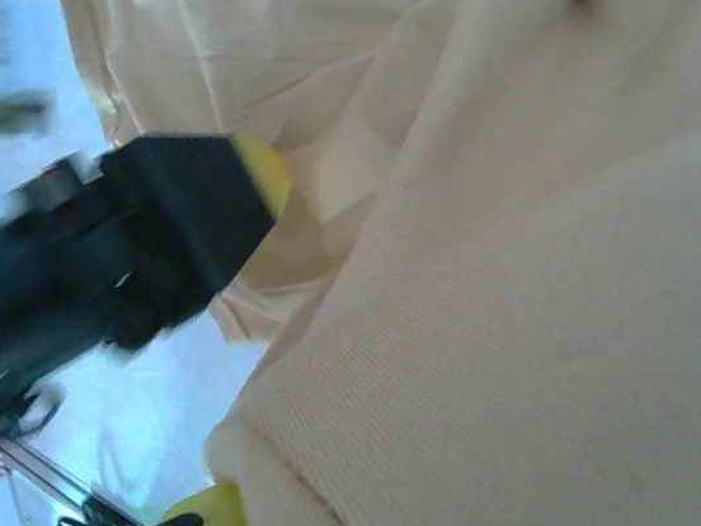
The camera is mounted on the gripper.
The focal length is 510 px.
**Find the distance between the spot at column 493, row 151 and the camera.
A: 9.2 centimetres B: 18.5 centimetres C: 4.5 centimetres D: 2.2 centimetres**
B: 18.5 centimetres

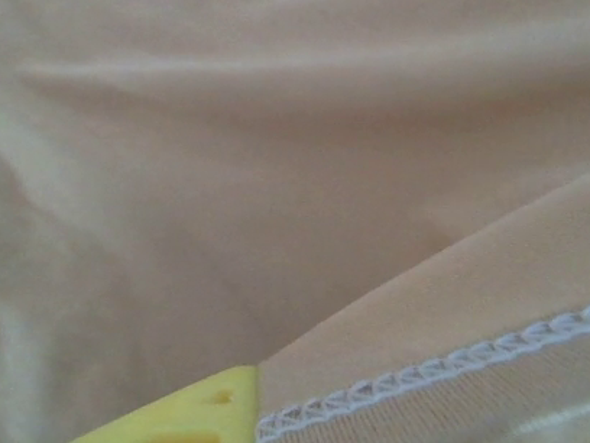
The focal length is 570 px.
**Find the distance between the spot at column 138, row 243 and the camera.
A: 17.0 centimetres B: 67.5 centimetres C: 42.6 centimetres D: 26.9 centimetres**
A: 17.0 centimetres

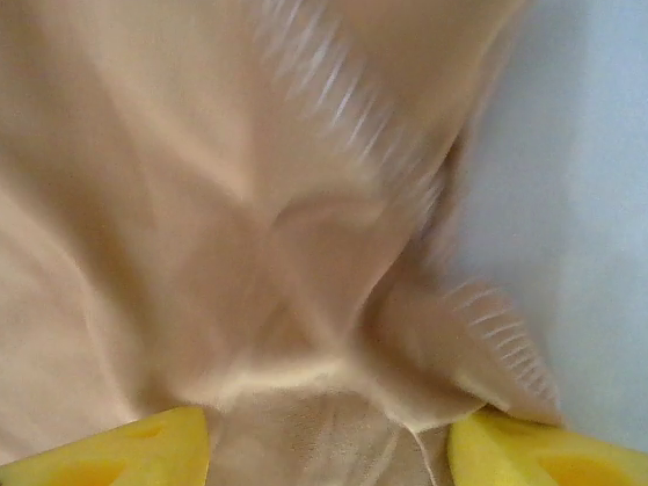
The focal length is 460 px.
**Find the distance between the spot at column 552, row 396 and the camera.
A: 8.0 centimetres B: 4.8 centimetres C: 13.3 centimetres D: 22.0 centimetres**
A: 8.0 centimetres

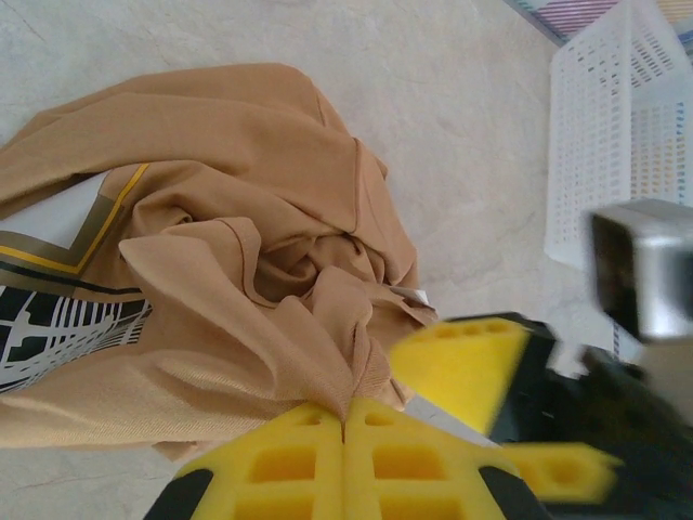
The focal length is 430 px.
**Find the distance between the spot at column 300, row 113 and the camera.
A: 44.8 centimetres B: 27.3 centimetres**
B: 27.3 centimetres

